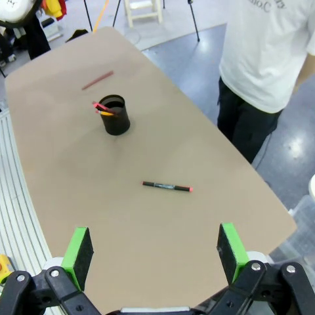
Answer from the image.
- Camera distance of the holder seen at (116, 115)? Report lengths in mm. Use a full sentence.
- The distance between the lens and the holder seen at (116, 115) is 654 millimetres.
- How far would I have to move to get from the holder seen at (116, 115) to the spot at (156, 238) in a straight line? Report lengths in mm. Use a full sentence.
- From the holder seen at (116, 115) to the spot at (156, 238) it is 350 millimetres.
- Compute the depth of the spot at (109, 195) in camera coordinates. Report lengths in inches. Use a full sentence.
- The z-distance from the camera to the spot at (109, 195) is 24.9 inches.
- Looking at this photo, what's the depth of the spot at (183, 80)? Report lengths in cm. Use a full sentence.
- The spot at (183, 80) is at a depth of 214.8 centimetres.
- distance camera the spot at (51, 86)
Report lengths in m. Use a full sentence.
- The distance from the camera to the spot at (51, 86) is 0.879 metres.
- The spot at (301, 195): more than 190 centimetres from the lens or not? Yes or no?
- No
